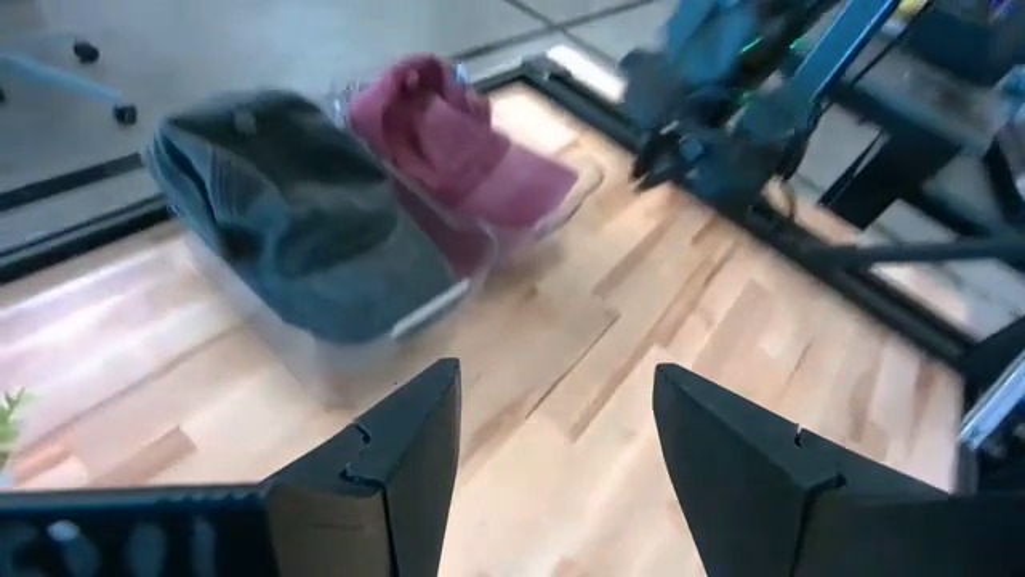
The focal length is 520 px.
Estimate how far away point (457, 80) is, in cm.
49.2
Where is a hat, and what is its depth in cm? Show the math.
Pixel: (276, 185)
Endpoints: (197, 107), (405, 314)
Size in the image = √((405 - 197)² + (314 - 107)²) = 293 px
Real size ≈ 20.2 cm
Distance = focal length · real size / size in the image = 520 · 20.2 / 293 = 35.8 cm
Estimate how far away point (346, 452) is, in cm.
6.6
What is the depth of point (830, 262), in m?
0.660
